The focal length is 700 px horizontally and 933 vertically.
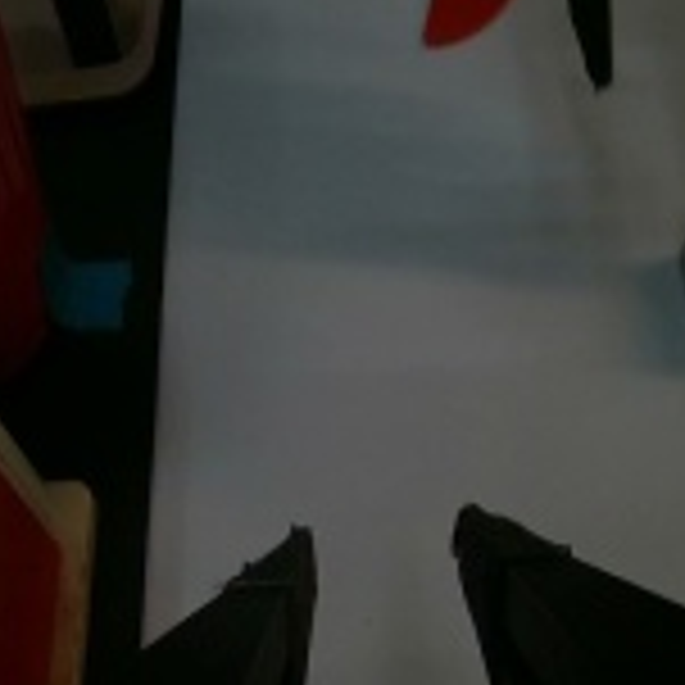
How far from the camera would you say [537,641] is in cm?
9.7

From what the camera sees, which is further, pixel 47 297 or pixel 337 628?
pixel 47 297

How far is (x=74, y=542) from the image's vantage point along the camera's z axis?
20.1cm

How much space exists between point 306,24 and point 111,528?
0.170m

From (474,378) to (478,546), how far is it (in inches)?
3.97

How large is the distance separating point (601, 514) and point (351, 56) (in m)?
0.165

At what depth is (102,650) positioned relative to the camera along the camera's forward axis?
7.55 inches

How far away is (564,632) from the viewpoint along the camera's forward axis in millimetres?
88

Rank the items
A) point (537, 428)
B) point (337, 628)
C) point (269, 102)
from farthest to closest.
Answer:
point (269, 102), point (537, 428), point (337, 628)

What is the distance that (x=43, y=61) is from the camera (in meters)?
0.287

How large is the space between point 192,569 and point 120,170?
0.400 feet

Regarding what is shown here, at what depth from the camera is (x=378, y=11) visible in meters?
0.295

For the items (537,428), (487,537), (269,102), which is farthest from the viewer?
(269,102)

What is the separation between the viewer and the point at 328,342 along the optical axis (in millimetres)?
231

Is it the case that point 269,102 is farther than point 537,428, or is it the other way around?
point 269,102

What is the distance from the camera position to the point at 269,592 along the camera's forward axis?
4.31 inches

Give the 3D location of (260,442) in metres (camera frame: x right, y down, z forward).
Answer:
(-0.025, 0.023, 0.217)

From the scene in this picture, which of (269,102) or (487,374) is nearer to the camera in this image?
(487,374)

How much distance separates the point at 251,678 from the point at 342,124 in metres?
0.206

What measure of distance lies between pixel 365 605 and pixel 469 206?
11.5 cm

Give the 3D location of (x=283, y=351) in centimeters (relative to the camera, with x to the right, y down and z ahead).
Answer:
(-1.9, 0.3, 23.0)

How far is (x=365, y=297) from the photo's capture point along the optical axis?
238 millimetres

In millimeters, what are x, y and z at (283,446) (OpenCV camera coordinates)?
(-18, 24, 216)
